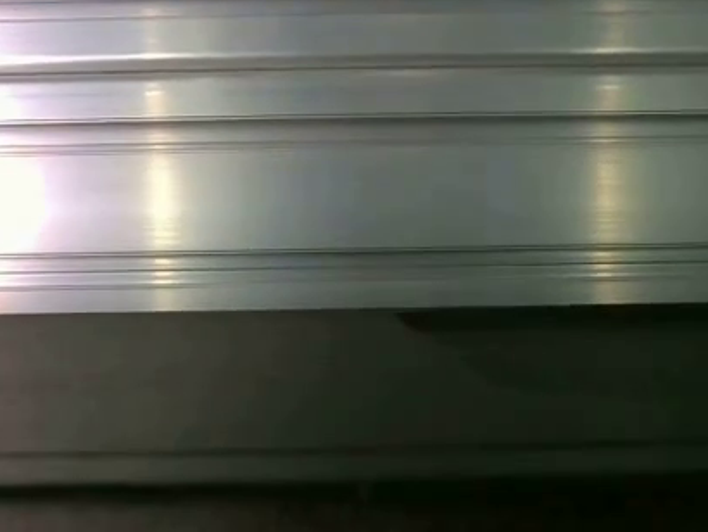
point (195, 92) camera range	220 millimeters
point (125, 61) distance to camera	216 millimeters
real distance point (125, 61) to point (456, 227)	123 millimeters
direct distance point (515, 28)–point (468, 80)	21 millimeters
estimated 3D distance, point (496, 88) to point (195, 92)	97 millimeters
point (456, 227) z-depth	243 millimeters
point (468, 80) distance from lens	221 millimeters
